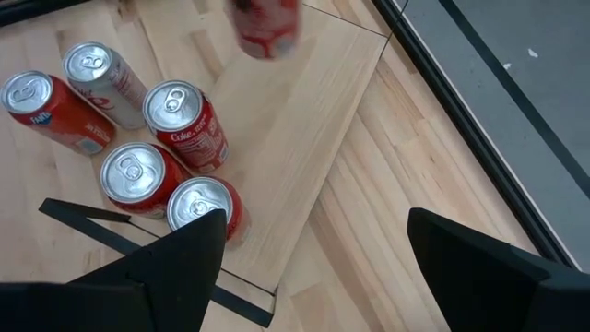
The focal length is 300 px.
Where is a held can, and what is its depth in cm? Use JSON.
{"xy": [267, 22], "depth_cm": 24.1}
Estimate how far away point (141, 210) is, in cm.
26.3
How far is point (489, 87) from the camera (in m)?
1.477
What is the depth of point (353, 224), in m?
0.420
